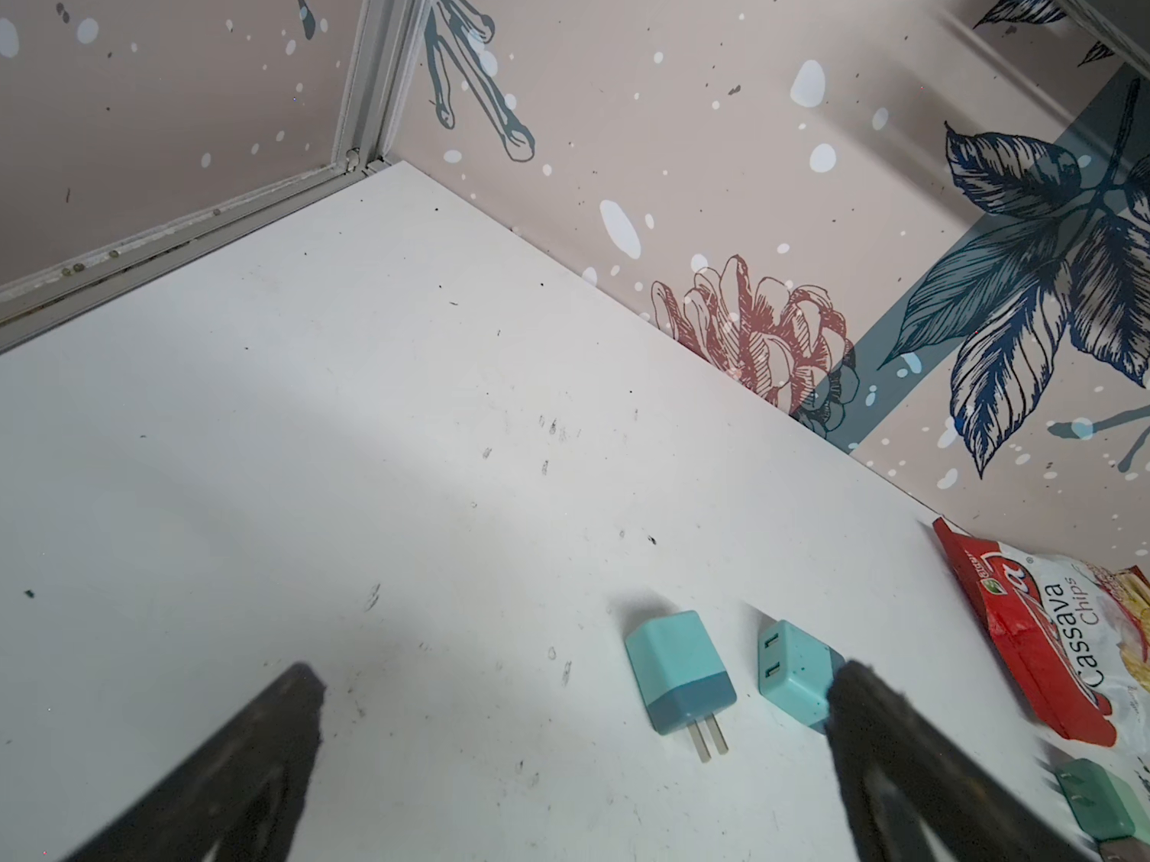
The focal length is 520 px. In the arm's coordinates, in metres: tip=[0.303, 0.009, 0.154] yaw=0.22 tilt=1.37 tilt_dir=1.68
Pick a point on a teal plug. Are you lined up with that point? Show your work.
Teal plug: at (684, 685)
Where the gripper would land, going straight down: (363, 861)
Offset right in the image ≈ 0.127 m
Offset up in the image ≈ 0.066 m
Image right, in the arm's axes = (cos(yaw), sin(yaw)) = (cos(0.22), sin(0.22)) = (0.976, 0.218)
Image up, in the arm's axes = (-sin(yaw), cos(yaw)) = (-0.218, 0.976)
Move = offset right × image right + offset up × image up = 0.127 × (0.976, 0.218) + 0.066 × (-0.218, 0.976) = (0.110, 0.092) m
Target = tip + move = (0.303, 0.009) + (0.110, 0.092) = (0.413, 0.101) m
Distance to move = √(0.110² + 0.092²) = 0.143 m
Lined up (within 0.02 m)? 0.143 ≥ 0.02, so no
